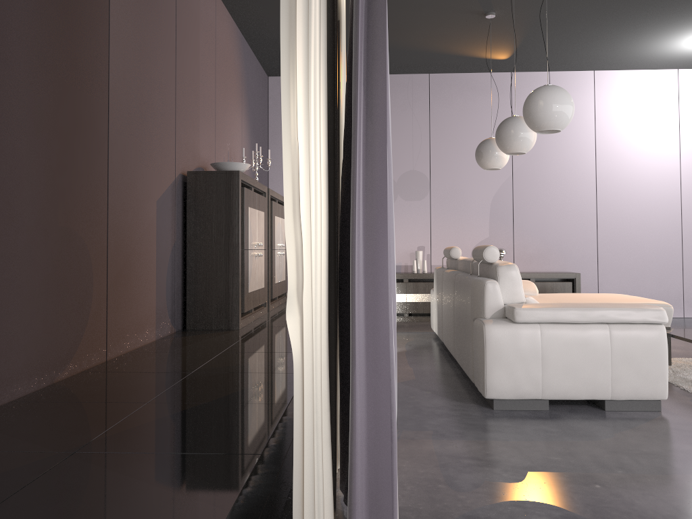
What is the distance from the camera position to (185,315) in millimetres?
4141

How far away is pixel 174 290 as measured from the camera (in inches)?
155

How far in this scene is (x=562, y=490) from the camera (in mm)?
2069

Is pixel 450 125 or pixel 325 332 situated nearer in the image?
pixel 325 332

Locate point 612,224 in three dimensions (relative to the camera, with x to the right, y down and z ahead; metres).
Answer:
(3.22, -0.07, 7.22)

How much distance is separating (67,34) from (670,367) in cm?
416

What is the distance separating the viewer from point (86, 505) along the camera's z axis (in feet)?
4.13

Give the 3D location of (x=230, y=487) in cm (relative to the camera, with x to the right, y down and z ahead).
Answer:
(-26, 58, 135)

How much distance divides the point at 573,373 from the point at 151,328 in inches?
92.4

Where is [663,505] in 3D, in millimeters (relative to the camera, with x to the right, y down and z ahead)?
(1028, 894, 1939)

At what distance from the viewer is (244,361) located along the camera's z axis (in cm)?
287

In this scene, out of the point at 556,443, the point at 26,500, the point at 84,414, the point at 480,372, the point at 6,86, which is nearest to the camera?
the point at 26,500

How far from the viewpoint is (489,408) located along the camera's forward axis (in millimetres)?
3133

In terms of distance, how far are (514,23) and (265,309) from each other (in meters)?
3.58

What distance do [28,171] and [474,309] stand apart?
2324mm

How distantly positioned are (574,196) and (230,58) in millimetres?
4380

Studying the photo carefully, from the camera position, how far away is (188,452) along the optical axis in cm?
158

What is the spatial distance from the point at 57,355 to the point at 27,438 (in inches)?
31.9

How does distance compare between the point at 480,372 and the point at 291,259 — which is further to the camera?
the point at 480,372

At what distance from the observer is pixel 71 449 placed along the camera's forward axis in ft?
5.28

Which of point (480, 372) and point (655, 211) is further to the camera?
point (655, 211)

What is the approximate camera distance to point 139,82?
335 centimetres

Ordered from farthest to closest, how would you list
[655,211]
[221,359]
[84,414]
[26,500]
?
[655,211], [221,359], [84,414], [26,500]
